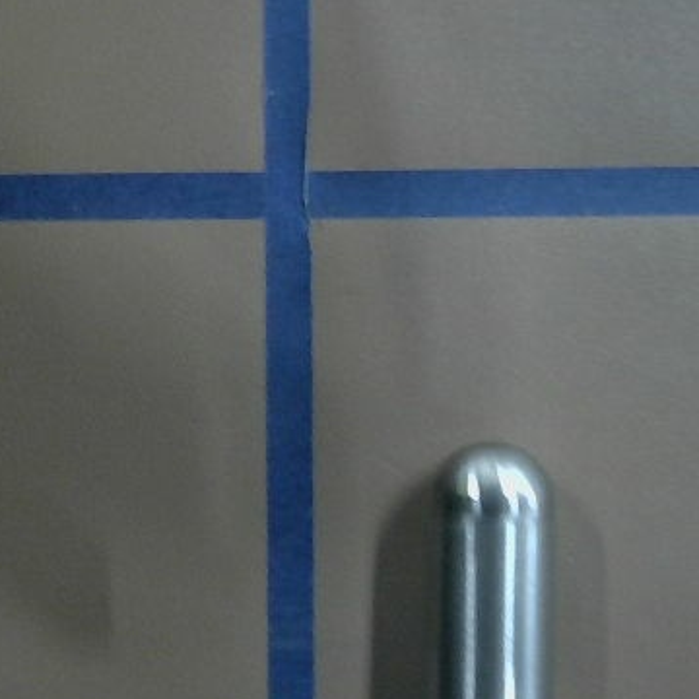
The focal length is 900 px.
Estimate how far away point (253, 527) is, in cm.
18.7
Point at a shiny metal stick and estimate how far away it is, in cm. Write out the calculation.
Position in the image: (494, 490)
Opposite edges: (440, 615), (545, 616)
Apparent span = √((545 − 440)² + (616 − 615)²) = 105 px
Actual span ≈ 2.0 cm
Depth = focal length × actual span ÷ apparent span = 900 × 2.0 ÷ 105 = 17.1 cm
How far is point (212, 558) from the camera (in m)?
0.19
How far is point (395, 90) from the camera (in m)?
0.18
